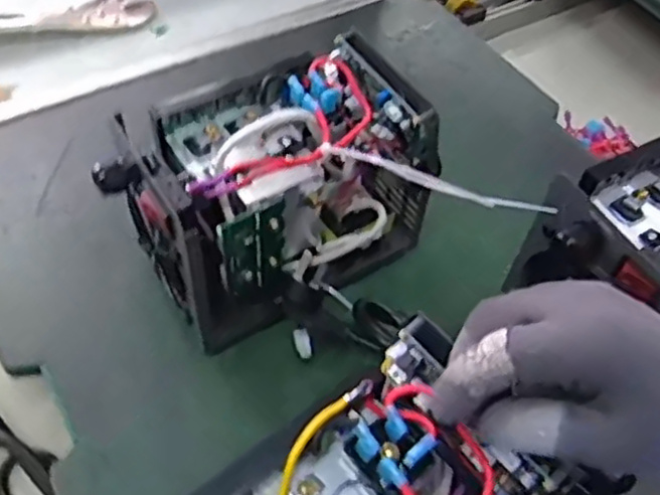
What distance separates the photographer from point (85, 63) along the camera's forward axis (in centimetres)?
73.1

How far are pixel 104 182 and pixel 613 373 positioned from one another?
30.9 centimetres

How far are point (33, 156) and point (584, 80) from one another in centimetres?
71.8

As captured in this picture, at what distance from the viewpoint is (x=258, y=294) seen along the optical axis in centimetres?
50.5

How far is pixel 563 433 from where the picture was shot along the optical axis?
0.283m

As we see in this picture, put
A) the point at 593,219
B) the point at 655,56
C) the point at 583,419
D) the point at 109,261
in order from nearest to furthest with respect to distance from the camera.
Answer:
the point at 583,419 → the point at 593,219 → the point at 109,261 → the point at 655,56

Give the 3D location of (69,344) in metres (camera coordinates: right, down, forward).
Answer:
(-0.203, 0.076, 0.526)

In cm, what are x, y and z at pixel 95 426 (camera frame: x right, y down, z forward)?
(-17.2, 13.0, 49.1)

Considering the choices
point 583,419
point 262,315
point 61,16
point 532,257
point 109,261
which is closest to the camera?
point 583,419

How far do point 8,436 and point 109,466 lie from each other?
0.113 m

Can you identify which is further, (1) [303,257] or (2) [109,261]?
(2) [109,261]

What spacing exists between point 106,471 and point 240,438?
0.096m

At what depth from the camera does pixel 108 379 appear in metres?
0.514

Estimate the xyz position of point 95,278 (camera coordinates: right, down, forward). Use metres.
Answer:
(-0.200, 0.026, 0.571)

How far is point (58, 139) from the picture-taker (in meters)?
0.655

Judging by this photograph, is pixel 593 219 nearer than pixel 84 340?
Yes

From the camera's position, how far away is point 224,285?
48.0cm

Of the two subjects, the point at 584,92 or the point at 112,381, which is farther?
the point at 584,92

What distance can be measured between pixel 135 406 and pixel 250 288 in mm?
124

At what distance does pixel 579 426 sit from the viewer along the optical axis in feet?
0.926

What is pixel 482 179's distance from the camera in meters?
0.753

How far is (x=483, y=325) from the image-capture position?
0.995ft

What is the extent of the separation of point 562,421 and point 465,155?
505 millimetres
